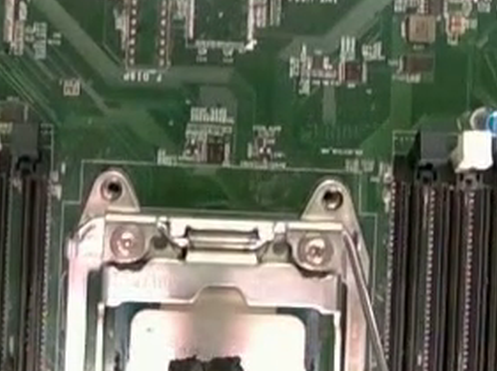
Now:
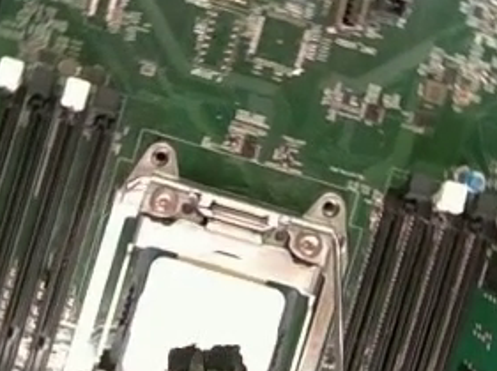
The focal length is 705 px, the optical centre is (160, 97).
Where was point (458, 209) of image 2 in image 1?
[486, 162]
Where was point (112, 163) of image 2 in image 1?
[56, 210]
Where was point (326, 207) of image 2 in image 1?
[326, 199]
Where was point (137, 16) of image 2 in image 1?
[42, 28]
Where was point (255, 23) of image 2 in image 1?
[185, 0]
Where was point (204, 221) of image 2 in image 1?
[182, 254]
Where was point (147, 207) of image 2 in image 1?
[110, 254]
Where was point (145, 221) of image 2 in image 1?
[112, 272]
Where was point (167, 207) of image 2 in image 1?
[133, 248]
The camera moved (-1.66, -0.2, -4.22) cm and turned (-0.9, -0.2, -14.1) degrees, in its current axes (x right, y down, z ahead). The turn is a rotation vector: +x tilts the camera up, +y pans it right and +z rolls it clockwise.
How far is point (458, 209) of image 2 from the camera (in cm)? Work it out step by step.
Same point in image 1: (486, 162)
Lens distortion: small
Without the rotation = (486, 162) rotated by (0.9, 0.2, 14.1) degrees = (464, 229)
Parallax in y = 229 − 209 = 20 px
Pixels from centre = 229 − 97 = 132 px
Depth = (focal length × move down − pixels from centre × move ahead) / parallax = (705 × (-0.2) − 132 × (-4.22)) / 20 = (-141 − (-557.04)) / 20 = 416.04 / 20 = 20.8 cm
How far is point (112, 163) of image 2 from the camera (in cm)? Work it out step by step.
Same point in image 1: (56, 210)
Lens distortion: small
Without the rotation = (56, 210) rotated by (0.9, 0.2, 14.1) degrees = (36, 170)
Parallax in x = 36 − 112 = -76 px
Pixels from centre = 36 − 160 = -124 px
Depth = (focal length × move right − pixels from centre × move ahead) / parallax = (705 × (-1.66) − (-124) × (-4.22)) / (-76) = (-1170.3 − 523.28) / (-76) = -1693.58 / (-76) = 22.3 cm
